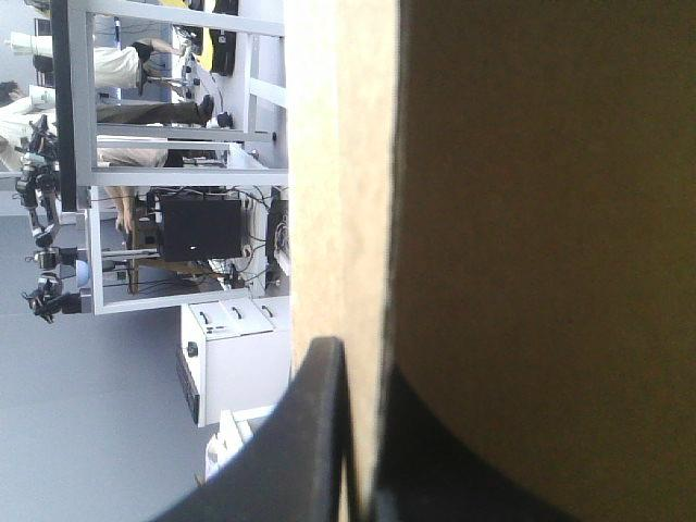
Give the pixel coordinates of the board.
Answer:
[359, 218]

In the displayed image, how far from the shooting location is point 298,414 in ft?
0.276

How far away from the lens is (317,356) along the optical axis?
105 millimetres

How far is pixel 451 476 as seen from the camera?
6.7cm

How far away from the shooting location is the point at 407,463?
0.071 metres

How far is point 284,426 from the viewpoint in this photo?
3.20 inches

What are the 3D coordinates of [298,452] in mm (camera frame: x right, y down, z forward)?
(-6, 30, 74)

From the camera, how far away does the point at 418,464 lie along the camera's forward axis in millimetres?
70

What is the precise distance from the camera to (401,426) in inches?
3.16

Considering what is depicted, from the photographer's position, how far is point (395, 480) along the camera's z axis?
0.218ft

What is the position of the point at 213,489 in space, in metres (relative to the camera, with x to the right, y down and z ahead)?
(-0.016, 0.031, 0.065)
